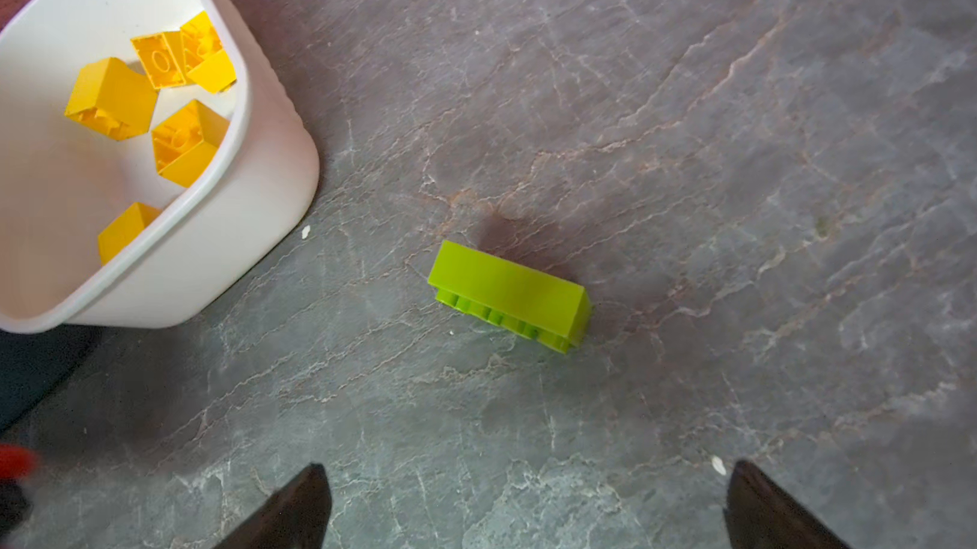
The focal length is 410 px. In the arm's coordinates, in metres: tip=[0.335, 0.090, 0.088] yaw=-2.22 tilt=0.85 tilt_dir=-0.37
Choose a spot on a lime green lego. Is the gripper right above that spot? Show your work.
Lime green lego: pixel (518, 298)
Spot straight below the gripper: (575, 457)
Gap right in the image: about -0.013 m
Gap up in the image: about 0.055 m
Image right, in the arm's axes = (cos(yaw), sin(yaw)) = (cos(-2.22), sin(-2.22)) = (-0.605, -0.797)
Image up, in the arm's axes = (-sin(yaw), cos(yaw)) = (0.797, -0.605)
Move = gap right * image right + gap up * image up = -0.013 * (-0.605, -0.797) + 0.055 * (0.797, -0.605) = (0.052, -0.023) m
Goal = tip + move = (0.335, 0.090) + (0.052, -0.023) = (0.387, 0.067) m
Distance to move = sqrt(0.052^2 + (-0.023)^2) = 0.057 m
Lined up (within 0.02 m)? 0.057 >= 0.02, so no
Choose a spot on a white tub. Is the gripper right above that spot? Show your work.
White tub: pixel (57, 178)
Spot straight below the gripper: (575, 457)
Gap right in the image: about -0.315 m
Gap up in the image: about 0.151 m
Image right, in the arm's axes = (cos(yaw), sin(yaw)) = (cos(-2.22), sin(-2.22)) = (-0.605, -0.797)
Image up, in the arm's axes = (-sin(yaw), cos(yaw)) = (0.797, -0.605)
Move = gap right * image right + gap up * image up = -0.315 * (-0.605, -0.797) + 0.151 * (0.797, -0.605) = (0.311, 0.160) m
Goal = tip + move = (0.335, 0.090) + (0.311, 0.160) = (0.646, 0.250) m
Distance to move = sqrt(0.311^2 + 0.160^2) = 0.350 m
Lined up (within 0.02 m)? 0.350 >= 0.02, so no
